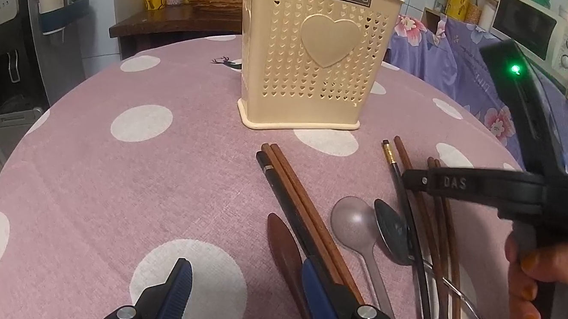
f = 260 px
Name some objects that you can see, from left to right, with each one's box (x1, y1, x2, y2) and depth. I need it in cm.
- wooden chopstick: [261, 143, 343, 284], 15.8 cm
- wooden chopstick: [271, 144, 365, 305], 16.9 cm
- wooden chopstick: [394, 136, 443, 285], 17.7 cm

